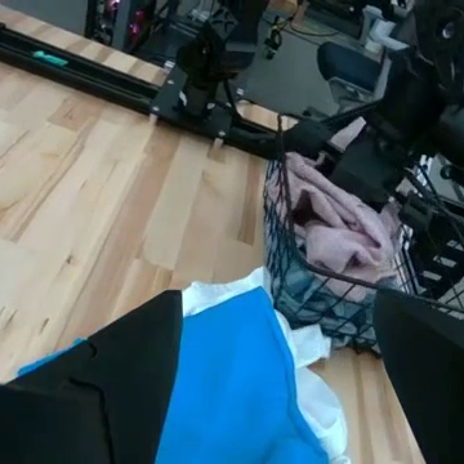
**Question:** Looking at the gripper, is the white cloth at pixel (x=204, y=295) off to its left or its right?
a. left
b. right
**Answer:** a

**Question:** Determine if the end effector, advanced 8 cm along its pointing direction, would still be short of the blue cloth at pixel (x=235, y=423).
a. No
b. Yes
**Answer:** b

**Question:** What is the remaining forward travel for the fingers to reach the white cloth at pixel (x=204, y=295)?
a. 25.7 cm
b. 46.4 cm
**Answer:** a

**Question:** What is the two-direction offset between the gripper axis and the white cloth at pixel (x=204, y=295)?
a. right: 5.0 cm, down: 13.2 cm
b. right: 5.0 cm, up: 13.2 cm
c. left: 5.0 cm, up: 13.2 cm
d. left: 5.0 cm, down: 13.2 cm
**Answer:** d

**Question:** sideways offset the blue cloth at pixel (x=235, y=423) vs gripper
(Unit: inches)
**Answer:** Left: 0.7 in.

